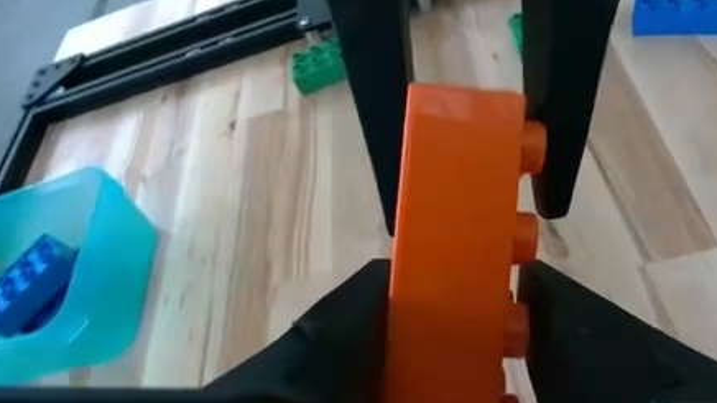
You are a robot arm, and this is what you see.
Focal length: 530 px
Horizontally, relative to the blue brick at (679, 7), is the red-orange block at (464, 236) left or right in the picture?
left

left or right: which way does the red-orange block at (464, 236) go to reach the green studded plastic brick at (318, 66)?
left

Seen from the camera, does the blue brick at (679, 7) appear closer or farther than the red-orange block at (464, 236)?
farther

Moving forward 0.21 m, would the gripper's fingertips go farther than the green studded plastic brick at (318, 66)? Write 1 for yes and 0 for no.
0

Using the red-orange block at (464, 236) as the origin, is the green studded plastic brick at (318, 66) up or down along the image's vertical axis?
up

